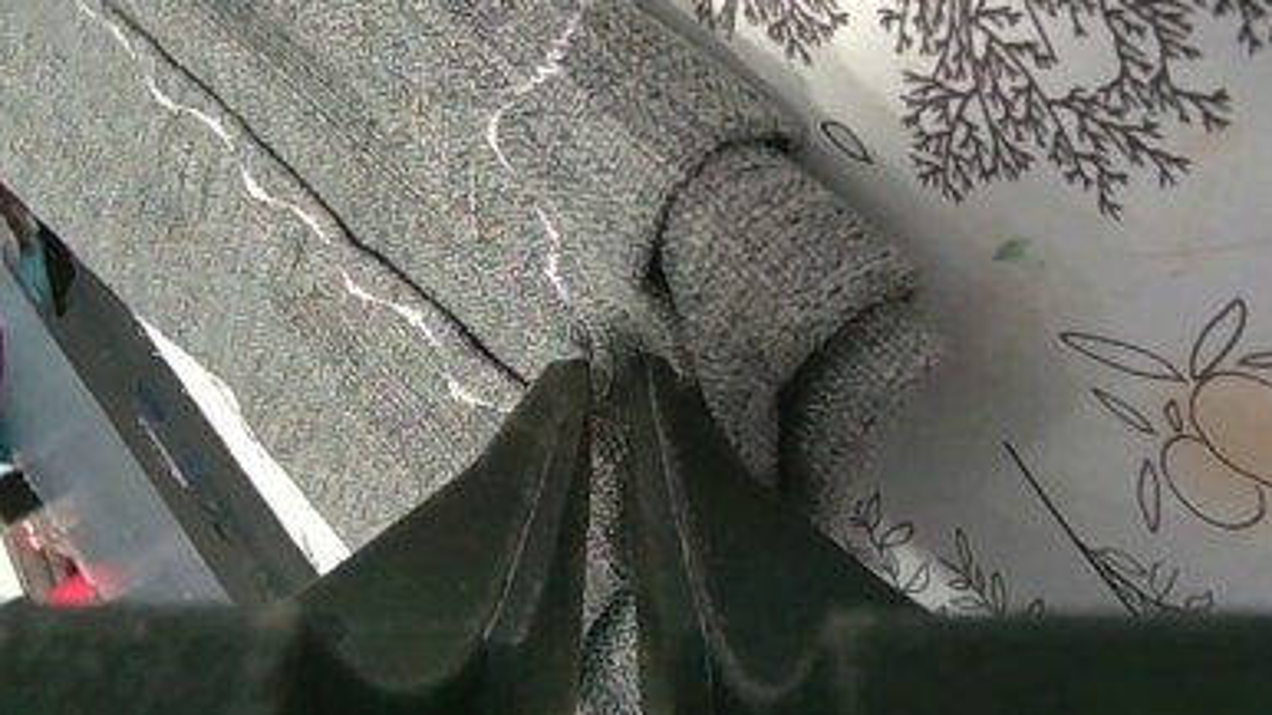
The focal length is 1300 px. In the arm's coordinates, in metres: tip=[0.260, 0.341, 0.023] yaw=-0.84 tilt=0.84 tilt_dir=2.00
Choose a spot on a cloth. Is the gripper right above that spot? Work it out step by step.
Cloth: at (318, 93)
Going straight down, the gripper lands at: (612, 388)
Offset right in the image ≈ -0.059 m
Offset up in the image ≈ 0.014 m
Image right, in the arm's axes = (cos(yaw), sin(yaw)) = (cos(-0.84), sin(-0.84)) = (0.667, -0.745)
Image up, in the arm's axes = (-sin(yaw), cos(yaw)) = (0.745, 0.667)
Move = offset right * image right + offset up * image up = -0.059 * (0.667, -0.745) + 0.014 * (0.745, 0.667) = (-0.029, 0.053) m
Goal = tip + move = (0.260, 0.341) + (-0.029, 0.053) = (0.231, 0.394) m
Length of the move = sqrt((-0.029)^2 + 0.053^2) = 0.060 m
Lined up (within 0.02 m)? 0.060 >= 0.02, so no
